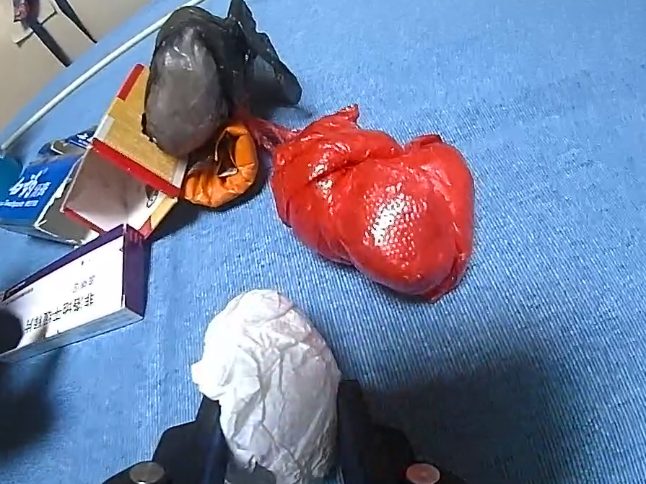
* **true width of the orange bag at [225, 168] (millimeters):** 26
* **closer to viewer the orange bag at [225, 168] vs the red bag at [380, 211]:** red bag
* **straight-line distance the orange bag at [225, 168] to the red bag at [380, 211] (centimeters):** 9.5
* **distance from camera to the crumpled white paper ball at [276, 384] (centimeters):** 9.8
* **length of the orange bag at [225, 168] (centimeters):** 3.9
